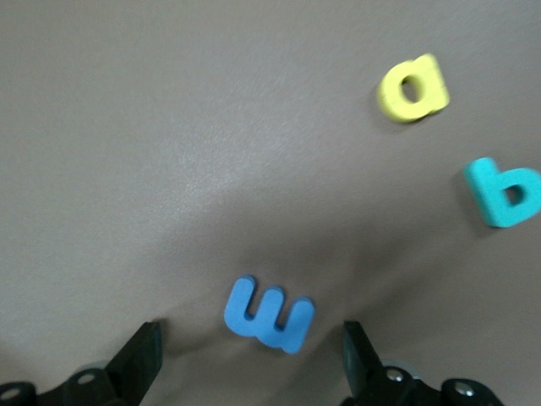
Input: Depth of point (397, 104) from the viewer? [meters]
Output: Around 0.139m.
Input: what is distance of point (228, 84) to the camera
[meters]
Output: Its depth is about 0.147m.
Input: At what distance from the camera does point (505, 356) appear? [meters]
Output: It's about 0.145m away.
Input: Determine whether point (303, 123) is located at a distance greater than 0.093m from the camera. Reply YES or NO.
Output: YES
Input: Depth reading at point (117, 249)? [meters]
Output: About 0.149m.
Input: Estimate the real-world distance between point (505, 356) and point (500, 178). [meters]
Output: It comes to 0.079m.
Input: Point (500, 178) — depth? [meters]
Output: Looks like 0.138m.
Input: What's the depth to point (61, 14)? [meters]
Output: It's roughly 0.149m from the lens.
